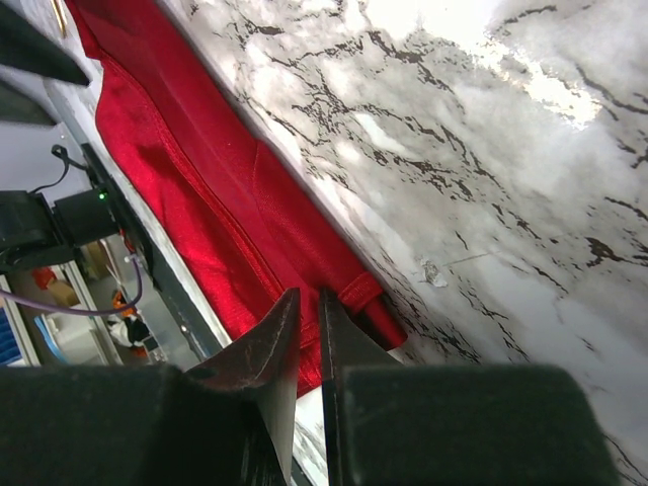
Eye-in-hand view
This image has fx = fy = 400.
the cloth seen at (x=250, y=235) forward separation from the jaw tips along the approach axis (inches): 1.6
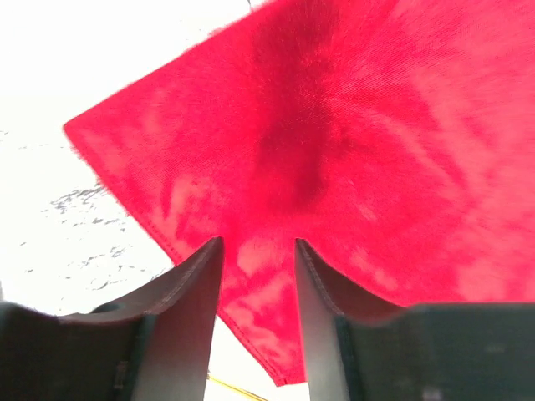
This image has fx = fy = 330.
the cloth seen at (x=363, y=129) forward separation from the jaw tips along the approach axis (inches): 1.6
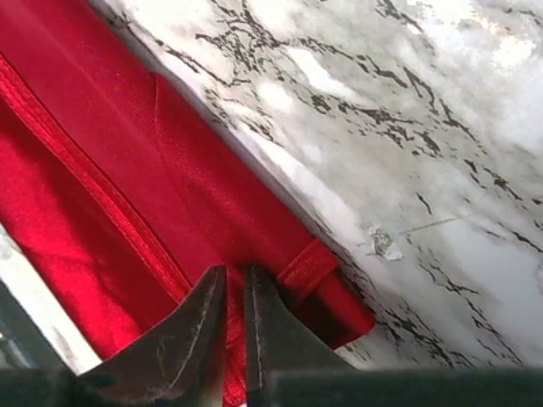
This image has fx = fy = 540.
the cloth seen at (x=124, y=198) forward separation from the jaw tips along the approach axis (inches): 1.5
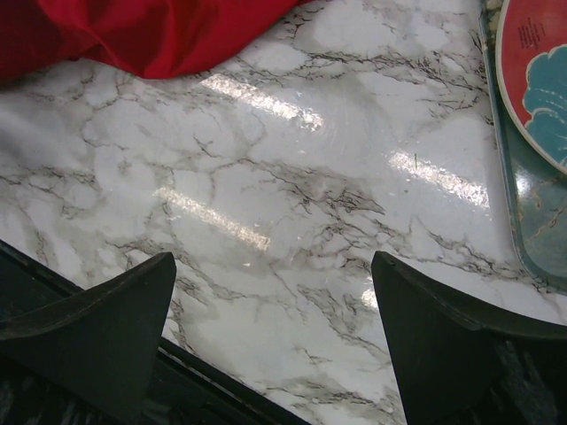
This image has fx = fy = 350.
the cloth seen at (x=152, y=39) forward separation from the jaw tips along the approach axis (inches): 9.0
